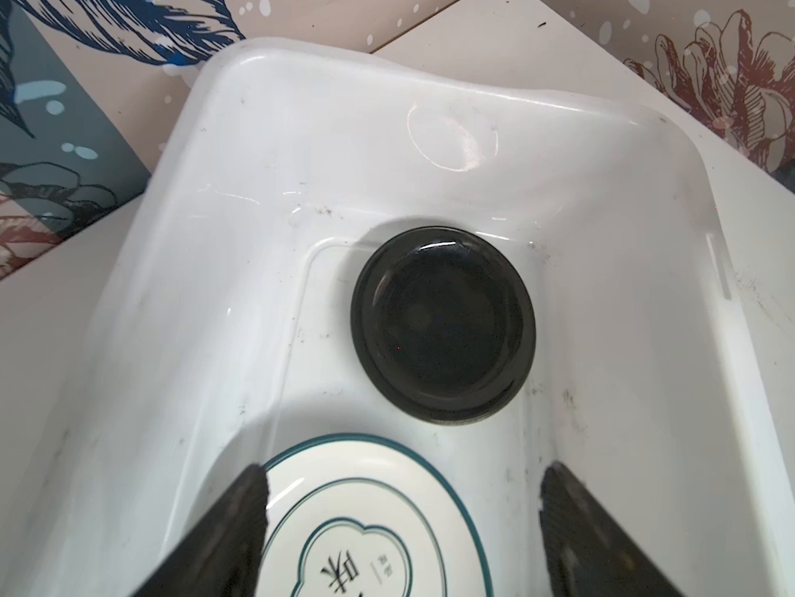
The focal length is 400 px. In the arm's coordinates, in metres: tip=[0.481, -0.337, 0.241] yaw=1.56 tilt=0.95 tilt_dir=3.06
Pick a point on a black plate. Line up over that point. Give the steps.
Black plate: at (442, 325)
Spot straight below the gripper: (367, 481)
Error right in the image ~ 0.058 m
Error up in the image ~ 0.106 m
Image right, in the arm's axes = (cos(yaw), sin(yaw)) = (cos(1.56), sin(1.56)) = (0.011, 1.000)
Image up, in the arm's axes = (-sin(yaw), cos(yaw)) = (-1.000, 0.011)
Move = error right * image right + error up * image up = 0.058 * (0.011, 1.000) + 0.106 * (-1.000, 0.011) = (-0.105, 0.059) m
New position = tip + move = (0.481, -0.337) + (-0.105, 0.059) = (0.376, -0.278) m
Length of the move = sqrt((-0.105)**2 + 0.059**2) = 0.120 m
Lined up already (within 0.02 m)? 0.120 >= 0.02, so no
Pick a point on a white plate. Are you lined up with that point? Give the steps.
White plate: at (366, 535)
Spot straight below the gripper: (367, 481)
Error right in the image ~ 0.000 m
Error up in the image ~ -0.029 m
Image right, in the arm's axes = (cos(yaw), sin(yaw)) = (cos(1.56), sin(1.56)) = (0.011, 1.000)
Image up, in the arm's axes = (-sin(yaw), cos(yaw)) = (-1.000, 0.011)
Move = error right * image right + error up * image up = 0.000 * (0.011, 1.000) + (-0.029) * (-1.000, 0.011) = (0.029, 0.000) m
New position = tip + move = (0.481, -0.337) + (0.029, 0.000) = (0.510, -0.337) m
Length of the move = sqrt(0.029**2 + 0.000**2) = 0.029 m
Lined up (within 0.02 m)? 0.029 >= 0.02, so no
